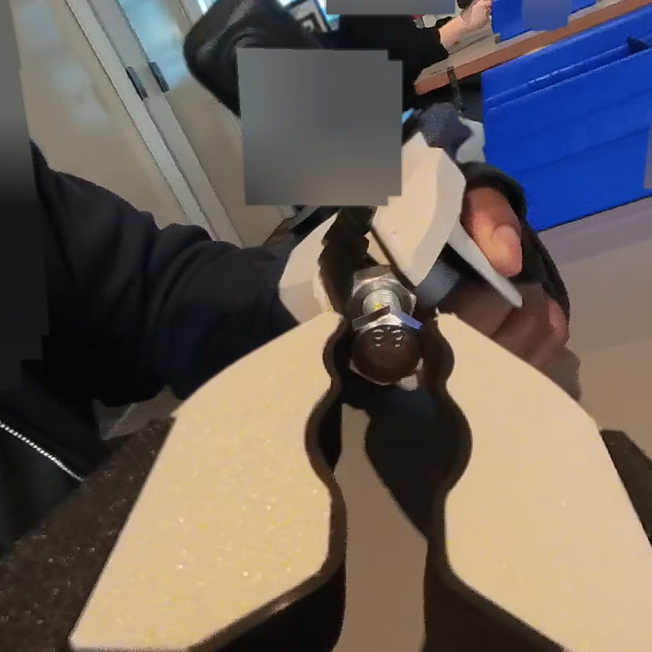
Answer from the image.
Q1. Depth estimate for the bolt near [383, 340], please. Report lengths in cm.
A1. 13.2 centimetres

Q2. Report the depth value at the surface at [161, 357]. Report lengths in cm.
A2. 45.0 centimetres

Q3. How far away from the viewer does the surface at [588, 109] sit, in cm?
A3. 41.0 centimetres

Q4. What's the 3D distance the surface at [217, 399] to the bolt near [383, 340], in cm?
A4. 4.4 centimetres

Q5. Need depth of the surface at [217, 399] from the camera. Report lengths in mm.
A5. 101 millimetres

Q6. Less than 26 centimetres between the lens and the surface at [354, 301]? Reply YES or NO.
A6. YES

